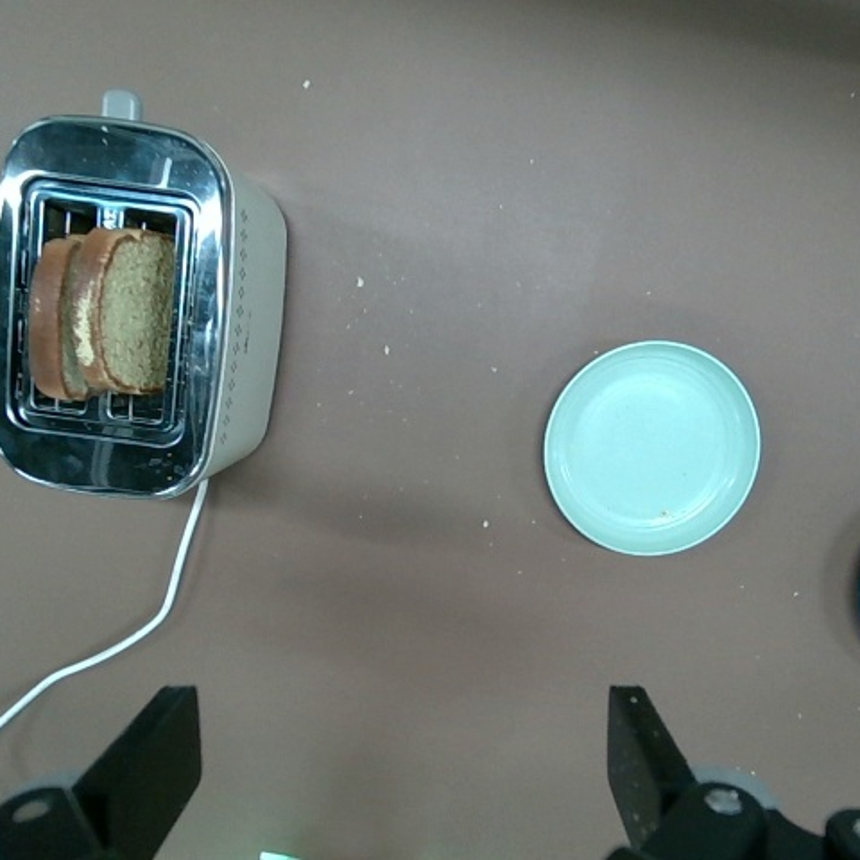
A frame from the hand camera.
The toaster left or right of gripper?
left
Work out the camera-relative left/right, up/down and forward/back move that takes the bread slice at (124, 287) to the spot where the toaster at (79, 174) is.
left: 1.3 inches, up: 2.9 inches, forward: 0.4 inches
